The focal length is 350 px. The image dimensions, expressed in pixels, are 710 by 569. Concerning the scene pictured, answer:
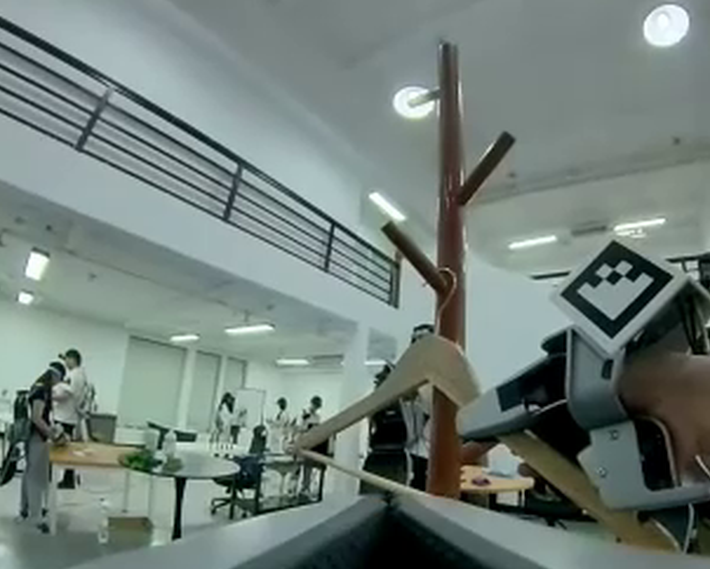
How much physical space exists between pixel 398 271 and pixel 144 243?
14.057 ft

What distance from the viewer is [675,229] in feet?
21.999

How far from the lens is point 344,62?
16.660ft

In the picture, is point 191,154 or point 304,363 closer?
point 191,154

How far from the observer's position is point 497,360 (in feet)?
14.786

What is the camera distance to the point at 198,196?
12.574 feet

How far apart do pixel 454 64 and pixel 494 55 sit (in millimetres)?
5469

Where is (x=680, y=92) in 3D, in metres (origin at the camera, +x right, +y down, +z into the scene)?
(5.035, -3.252, 4.047)

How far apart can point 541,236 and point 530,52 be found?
15.839 feet

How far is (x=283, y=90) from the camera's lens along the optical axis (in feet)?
16.824

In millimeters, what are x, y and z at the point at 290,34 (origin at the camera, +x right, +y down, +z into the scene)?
(-967, -3604, 4634)

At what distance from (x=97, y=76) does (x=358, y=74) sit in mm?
3660

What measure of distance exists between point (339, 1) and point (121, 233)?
4018 mm

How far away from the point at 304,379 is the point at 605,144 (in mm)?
7734

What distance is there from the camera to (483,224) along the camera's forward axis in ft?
26.841

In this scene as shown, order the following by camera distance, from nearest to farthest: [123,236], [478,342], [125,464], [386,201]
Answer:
[125,464]
[123,236]
[478,342]
[386,201]

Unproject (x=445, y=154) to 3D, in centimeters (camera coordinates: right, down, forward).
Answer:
(10.7, -16.1, 41.5)

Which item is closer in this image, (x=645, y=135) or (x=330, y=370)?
(x=645, y=135)

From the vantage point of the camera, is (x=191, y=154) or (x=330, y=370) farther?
(x=330, y=370)

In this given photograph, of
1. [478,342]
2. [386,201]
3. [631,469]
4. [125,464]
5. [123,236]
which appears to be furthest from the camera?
[386,201]

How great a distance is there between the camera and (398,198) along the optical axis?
25.385 ft

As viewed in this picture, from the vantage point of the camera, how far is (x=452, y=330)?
34.3 cm

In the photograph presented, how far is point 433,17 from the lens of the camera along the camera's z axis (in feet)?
14.086
